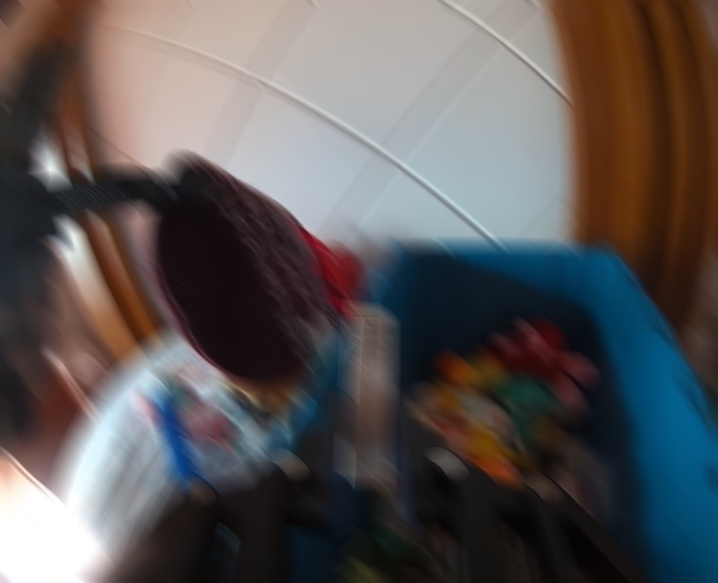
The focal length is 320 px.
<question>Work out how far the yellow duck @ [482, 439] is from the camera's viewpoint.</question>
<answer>Depth: 37.7 cm.</answer>
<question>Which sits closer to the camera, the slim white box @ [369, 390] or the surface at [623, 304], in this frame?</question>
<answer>Looks like the slim white box @ [369, 390].</answer>
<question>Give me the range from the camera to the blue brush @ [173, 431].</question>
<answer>Around 56.9 cm.</answer>
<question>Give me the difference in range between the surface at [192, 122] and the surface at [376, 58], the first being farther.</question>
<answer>14.3 cm behind.</answer>
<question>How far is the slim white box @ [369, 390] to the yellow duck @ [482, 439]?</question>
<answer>I'd say 34.8 cm.</answer>
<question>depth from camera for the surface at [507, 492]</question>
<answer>Estimated at 6.1 cm.</answer>
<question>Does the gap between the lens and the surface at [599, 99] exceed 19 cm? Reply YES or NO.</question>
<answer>YES</answer>
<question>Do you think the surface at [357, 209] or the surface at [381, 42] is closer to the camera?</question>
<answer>The nearer one is the surface at [381, 42].</answer>
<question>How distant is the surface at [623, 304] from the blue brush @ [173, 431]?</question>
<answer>Somewhere around 88.3 cm.</answer>
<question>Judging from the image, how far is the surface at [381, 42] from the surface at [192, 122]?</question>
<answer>Roughly 55.5 cm in a straight line.</answer>
